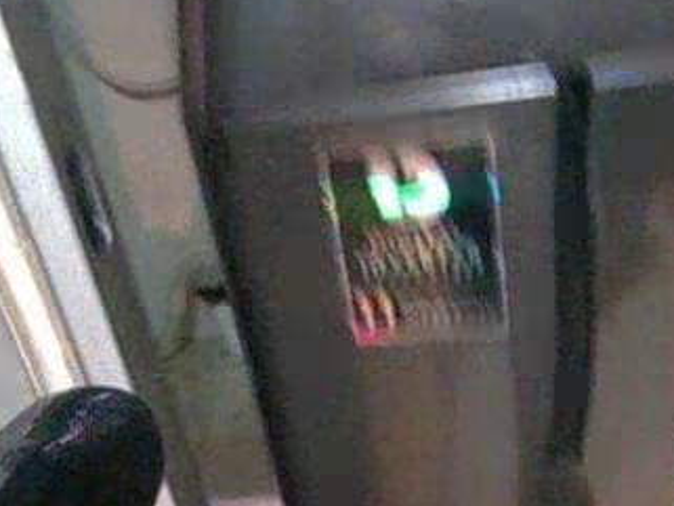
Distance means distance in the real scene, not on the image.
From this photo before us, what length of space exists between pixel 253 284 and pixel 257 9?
83 mm

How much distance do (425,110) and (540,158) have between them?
3.4 cm

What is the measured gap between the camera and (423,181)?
0.798 feet

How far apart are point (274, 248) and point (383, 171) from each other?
4.3 centimetres

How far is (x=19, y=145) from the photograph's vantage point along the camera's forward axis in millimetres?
242

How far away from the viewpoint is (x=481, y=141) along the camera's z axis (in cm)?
23.6

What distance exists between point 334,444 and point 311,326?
49 millimetres

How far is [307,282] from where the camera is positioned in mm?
265

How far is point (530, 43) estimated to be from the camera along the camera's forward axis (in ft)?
0.74

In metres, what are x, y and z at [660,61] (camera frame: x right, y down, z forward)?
(0.083, -0.049, 0.223)

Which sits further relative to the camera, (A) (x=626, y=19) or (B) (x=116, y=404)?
(A) (x=626, y=19)

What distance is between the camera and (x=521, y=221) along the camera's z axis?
245 mm

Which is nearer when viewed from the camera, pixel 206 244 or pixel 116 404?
pixel 116 404

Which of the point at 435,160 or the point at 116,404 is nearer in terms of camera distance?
the point at 116,404

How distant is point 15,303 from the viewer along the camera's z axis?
0.25 meters

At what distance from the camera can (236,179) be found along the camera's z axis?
25.5 centimetres

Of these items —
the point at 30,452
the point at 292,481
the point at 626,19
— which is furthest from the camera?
the point at 292,481

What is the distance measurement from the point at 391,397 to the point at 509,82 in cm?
10.9

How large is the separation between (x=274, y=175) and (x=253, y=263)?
0.03 m

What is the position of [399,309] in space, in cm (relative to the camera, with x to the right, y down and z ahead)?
(1.9, 1.8, 26.3)

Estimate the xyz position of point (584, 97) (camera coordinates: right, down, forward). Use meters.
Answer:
(0.065, -0.040, 0.228)

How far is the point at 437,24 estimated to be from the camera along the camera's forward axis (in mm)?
225

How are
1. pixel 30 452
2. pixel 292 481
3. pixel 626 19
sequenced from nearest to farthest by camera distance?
pixel 30 452 < pixel 626 19 < pixel 292 481
